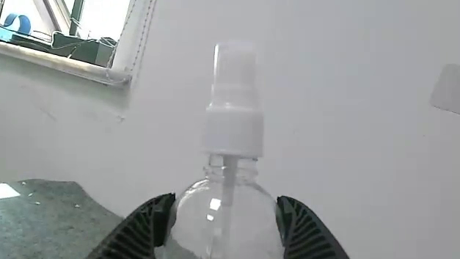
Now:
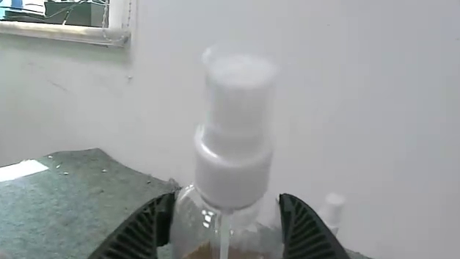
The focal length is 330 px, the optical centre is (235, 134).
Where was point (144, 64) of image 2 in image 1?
[139, 108]
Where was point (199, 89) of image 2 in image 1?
[188, 140]
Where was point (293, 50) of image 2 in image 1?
[283, 119]
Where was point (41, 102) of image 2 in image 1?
[26, 126]
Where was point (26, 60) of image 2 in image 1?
[22, 84]
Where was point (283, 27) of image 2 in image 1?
[276, 97]
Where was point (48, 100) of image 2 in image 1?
[34, 125]
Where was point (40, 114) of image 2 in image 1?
[22, 138]
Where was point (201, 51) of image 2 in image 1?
[196, 105]
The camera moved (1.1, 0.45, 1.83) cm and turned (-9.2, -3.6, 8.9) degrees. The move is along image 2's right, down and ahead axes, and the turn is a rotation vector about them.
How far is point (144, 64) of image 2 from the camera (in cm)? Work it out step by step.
Same point in image 1: (139, 108)
Lens distortion: small
Corrected for the turn = (139, 108) rotated by (9.2, 3.6, -8.9) degrees = (152, 68)
Shift in x = 152 − 144 = 8 px, too small to triangulate
Estimated depth ≈ 64.2 cm
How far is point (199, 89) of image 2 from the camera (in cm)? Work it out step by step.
Same point in image 1: (188, 140)
Lens distortion: small
Corrected for the turn = (188, 140) rotated by (9.2, 3.6, -8.9) degrees = (206, 93)
Shift in x = 206 − 199 = 7 px, too small to triangulate
Estimated depth ≈ 59.0 cm
